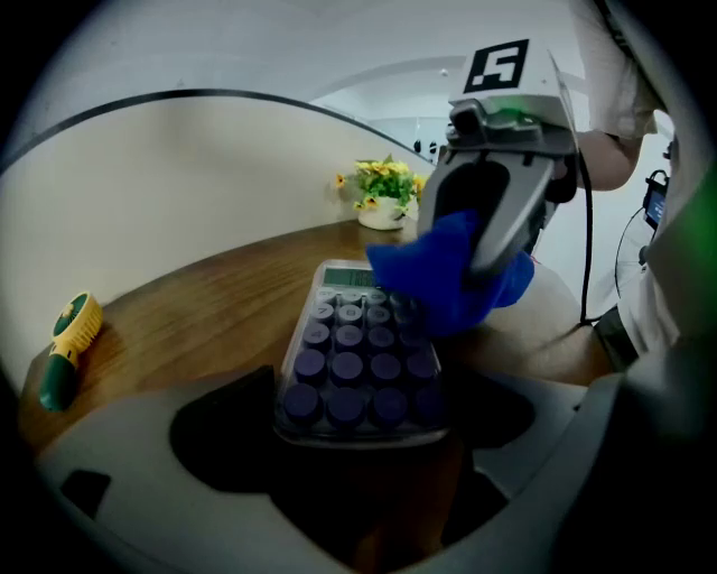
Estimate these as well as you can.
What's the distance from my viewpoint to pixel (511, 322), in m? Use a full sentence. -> The distance between the lens and pixel (511, 322) is 0.155 m.
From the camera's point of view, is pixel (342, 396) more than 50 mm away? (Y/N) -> Y
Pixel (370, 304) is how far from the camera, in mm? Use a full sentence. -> From the viewpoint of this photo, pixel (370, 304) is 123 mm away.
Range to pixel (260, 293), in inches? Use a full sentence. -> In camera coordinates, pixel (260, 293) has a depth of 6.6 in.
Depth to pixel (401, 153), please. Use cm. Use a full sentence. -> Along the camera's viewing axis, pixel (401, 153) is 53.8 cm out.
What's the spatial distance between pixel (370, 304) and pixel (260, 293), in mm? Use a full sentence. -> Measured in 3D, the distance from pixel (370, 304) to pixel (260, 293) is 125 mm.
